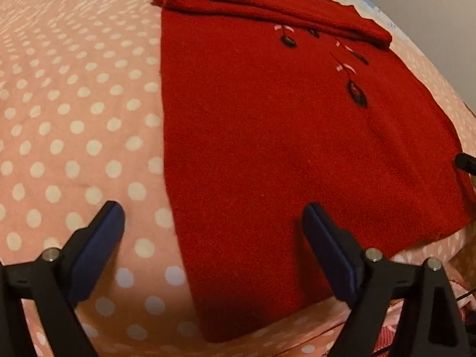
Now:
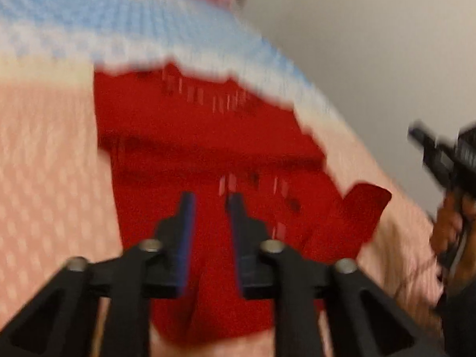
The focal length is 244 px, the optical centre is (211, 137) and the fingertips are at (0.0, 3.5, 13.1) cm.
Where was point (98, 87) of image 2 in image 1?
out of view
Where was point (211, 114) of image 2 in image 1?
out of view
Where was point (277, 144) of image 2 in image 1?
[337, 14]
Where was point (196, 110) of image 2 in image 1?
out of view
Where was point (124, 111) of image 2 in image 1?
out of view
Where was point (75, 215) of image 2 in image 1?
[119, 34]
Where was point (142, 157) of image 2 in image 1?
[196, 1]
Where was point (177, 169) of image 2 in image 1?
[232, 13]
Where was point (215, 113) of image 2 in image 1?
out of view
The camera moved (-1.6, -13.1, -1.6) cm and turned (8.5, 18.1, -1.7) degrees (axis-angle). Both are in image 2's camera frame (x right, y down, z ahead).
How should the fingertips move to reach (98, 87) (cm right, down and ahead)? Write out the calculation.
Same point in image 1: out of view, so can't triangulate
Depth by eye ≈ 30.6 cm
Right of the camera ≈ -15.6 cm
Down from the camera ≈ -7.0 cm
Offset = (right, down, depth) - fingertips = (-15.6, -7.0, 30.6) - (0.0, 3.5, 13.1) = (-15.6, -10.5, 17.5) cm
Between the fingers? no
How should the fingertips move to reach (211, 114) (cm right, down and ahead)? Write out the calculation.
Same point in image 1: out of view, so can't triangulate
Depth by eye ≈ 35.8 cm
Right of the camera = (x - centre x) * depth / focal length = (211 - 211) * 35.8 / 244 = 0.0 cm
Down from the camera = (y - centre y) * depth / focal length = (114 - 137) * 35.8 / 244 = -3.4 cm
Offset = (right, down, depth) - fingertips = (0.0, -3.4, 35.8) - (0.0, 3.5, 13.1) = (0.0, -6.9, 22.7) cm
Between the fingers? no
